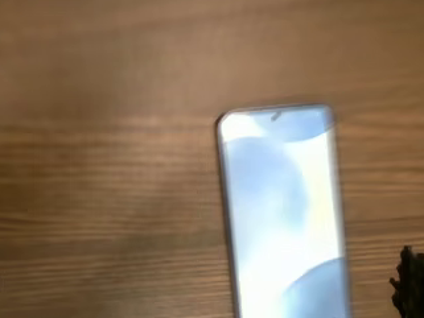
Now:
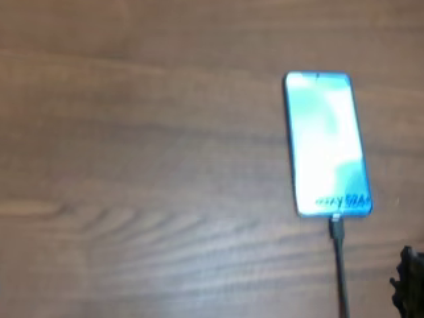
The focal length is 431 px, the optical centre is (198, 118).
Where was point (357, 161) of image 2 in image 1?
[331, 261]
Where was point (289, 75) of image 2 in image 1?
[228, 119]
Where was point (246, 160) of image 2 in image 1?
[158, 283]
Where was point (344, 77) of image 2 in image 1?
[320, 112]
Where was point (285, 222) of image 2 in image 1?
out of view
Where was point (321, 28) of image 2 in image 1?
[283, 7]
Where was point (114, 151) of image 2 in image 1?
out of view
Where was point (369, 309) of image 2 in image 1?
out of view
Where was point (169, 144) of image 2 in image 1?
[24, 278]
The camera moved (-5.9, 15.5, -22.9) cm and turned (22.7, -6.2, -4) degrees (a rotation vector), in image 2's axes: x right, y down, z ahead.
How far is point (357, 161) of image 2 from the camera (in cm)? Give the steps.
In image 1: (331, 261)
Lens distortion: small
With the camera's turn undone = (331, 261) rotated by (-22.7, 6.2, 4) degrees = (408, 523)
Disparity in y = 523 - 161 = 362 px
Pixels from centre = 523 - 118 = 405 px
Depth = (focal length * move down - pixels from centre * move ahead) / disparity = (431 * 15.5 - 405 * (-22.9)) / 362 = (6680.5 - (-9274.5)) / 362 = 15955 / 362 = 44.1 cm
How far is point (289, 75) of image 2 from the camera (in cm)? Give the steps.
In image 1: (228, 119)
Lens distortion: small
With the camera's turn undone = (228, 119) rotated by (-22.7, 6.2, 4) degrees = (274, 305)
Disparity in y = 305 - 75 = 230 px
Pixels from centre = 305 - 118 = 187 px
Depth = (focal length * move down - pixels from centre * move ahead) / disparity = (431 * 15.5 - 187 * (-22.9)) / 230 = (6680.5 - (-4282.3)) / 230 = 10962.8 / 230 = 47.7 cm
